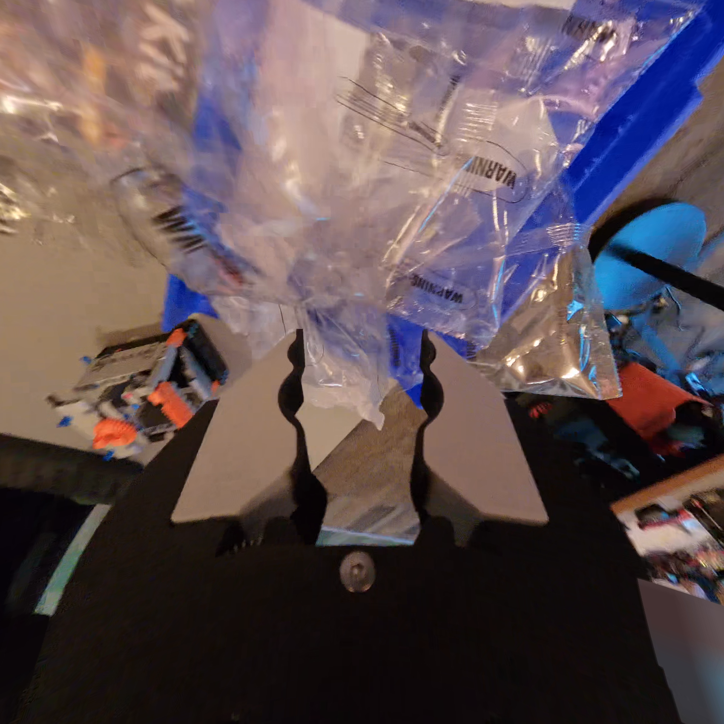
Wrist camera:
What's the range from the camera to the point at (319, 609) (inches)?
It's 1.8 in away.
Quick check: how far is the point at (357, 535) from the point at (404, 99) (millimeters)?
Around 2766 mm, point to point.
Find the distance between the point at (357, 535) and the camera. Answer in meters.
It's roughly 2.450 m from the lens.
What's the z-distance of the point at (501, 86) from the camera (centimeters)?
Roughly 13.2 cm.
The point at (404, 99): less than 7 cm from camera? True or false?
false
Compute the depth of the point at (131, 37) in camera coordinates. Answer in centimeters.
I'd estimate 14.7 cm.
